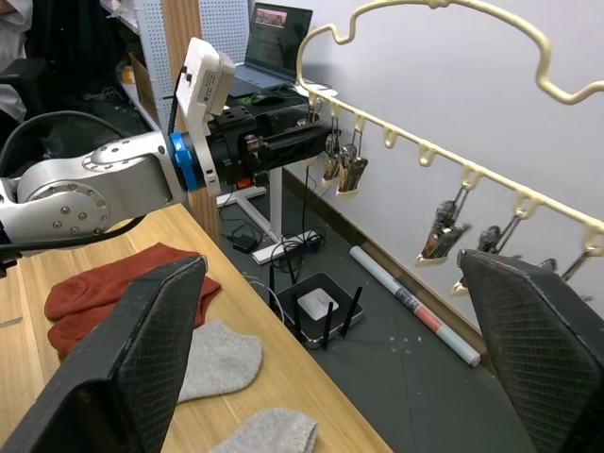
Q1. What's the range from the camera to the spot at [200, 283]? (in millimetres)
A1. 104 millimetres

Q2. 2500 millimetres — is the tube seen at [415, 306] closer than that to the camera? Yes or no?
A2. yes

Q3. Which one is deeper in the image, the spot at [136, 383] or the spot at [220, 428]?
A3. the spot at [220, 428]

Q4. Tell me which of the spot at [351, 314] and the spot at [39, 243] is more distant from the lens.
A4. the spot at [351, 314]

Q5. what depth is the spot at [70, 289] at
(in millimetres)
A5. 482 millimetres

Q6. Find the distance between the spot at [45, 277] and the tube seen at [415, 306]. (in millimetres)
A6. 1072 millimetres

